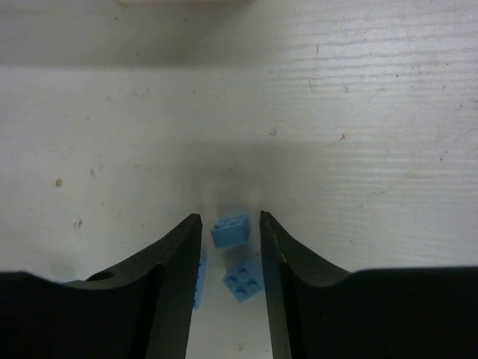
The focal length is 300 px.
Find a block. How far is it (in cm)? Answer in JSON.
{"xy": [231, 231], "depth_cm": 14.6}
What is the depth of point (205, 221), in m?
0.160
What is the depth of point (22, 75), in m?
0.165
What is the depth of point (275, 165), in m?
0.147
